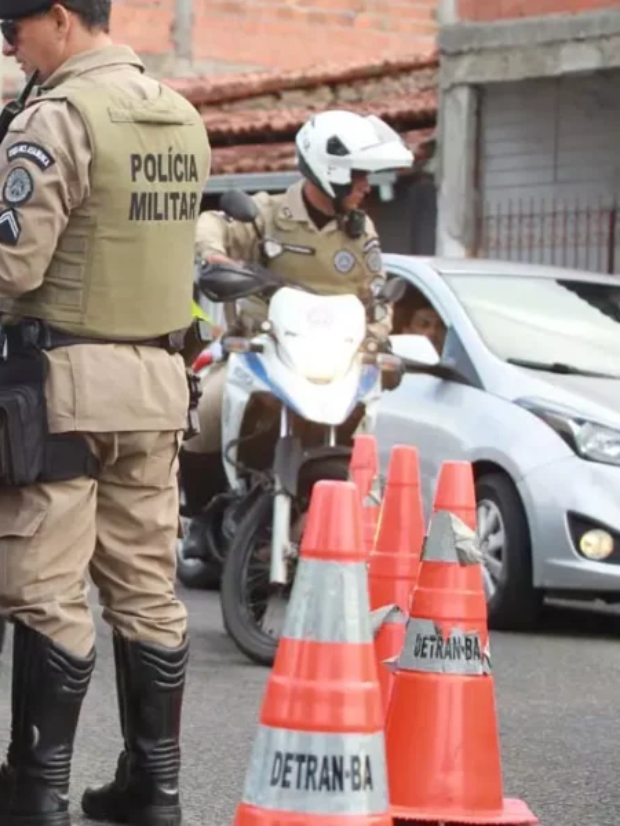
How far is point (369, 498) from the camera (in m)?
14.891
